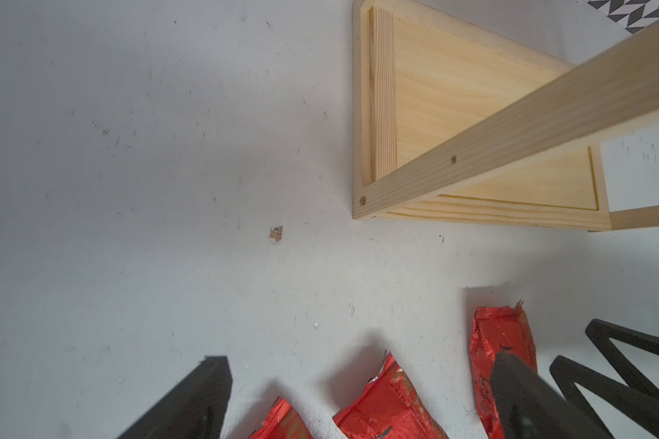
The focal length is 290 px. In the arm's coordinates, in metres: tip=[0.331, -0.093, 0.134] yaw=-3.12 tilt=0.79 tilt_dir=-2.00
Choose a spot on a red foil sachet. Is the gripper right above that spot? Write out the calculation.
Red foil sachet: at (387, 413)
Going straight down, the gripper lands at: (277, 313)
Gap right in the image: about 0.071 m
Gap up in the image: about -0.060 m
Image right, in the arm's axes = (cos(yaw), sin(yaw)) = (cos(-3.12), sin(-3.12)) = (-1.000, -0.022)
Image up, in the arm's axes = (-sin(yaw), cos(yaw)) = (0.022, -1.000)
Move = gap right * image right + gap up * image up = 0.071 * (-1.000, -0.022) + (-0.060) * (0.022, -1.000) = (-0.072, 0.058) m
Target = tip + move = (0.331, -0.093) + (-0.072, 0.058) = (0.259, -0.035) m
Length of the move = sqrt((-0.072)^2 + 0.058^2) = 0.092 m
Lined up (within 0.02 m)? 0.092 >= 0.02, so no
